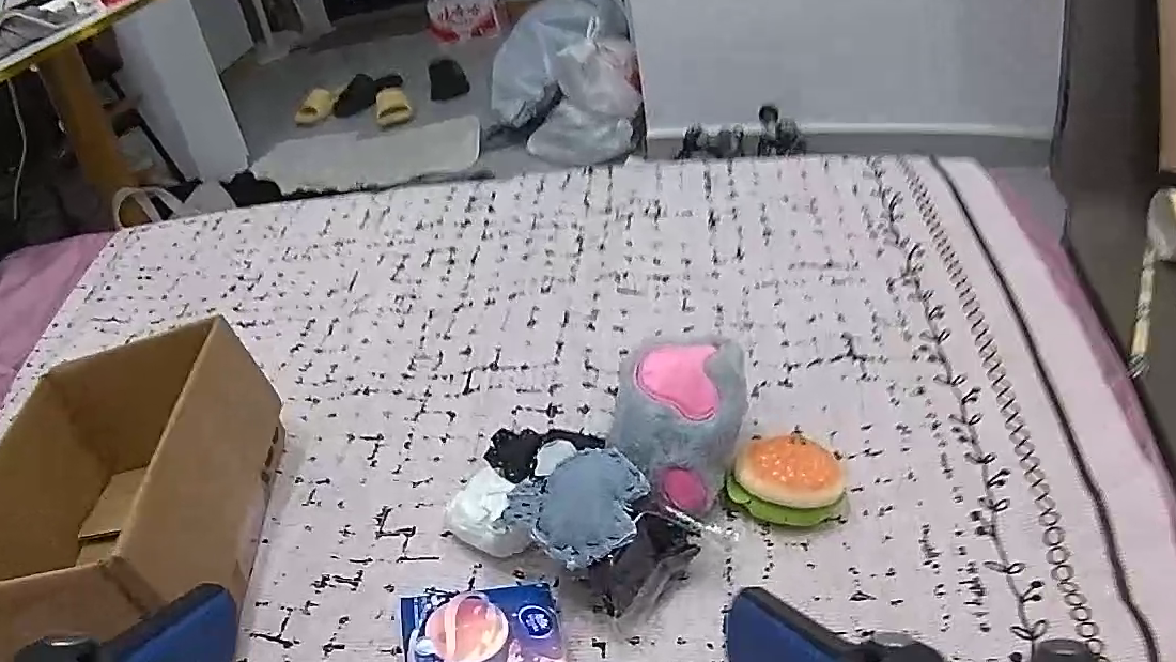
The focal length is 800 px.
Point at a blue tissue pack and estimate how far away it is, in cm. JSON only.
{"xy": [479, 643], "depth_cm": 33.7}
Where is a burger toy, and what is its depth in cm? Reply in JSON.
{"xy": [782, 479], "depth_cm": 36.5}
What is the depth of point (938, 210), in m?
0.527
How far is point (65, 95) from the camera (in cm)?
105.5
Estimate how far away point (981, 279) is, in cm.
45.7
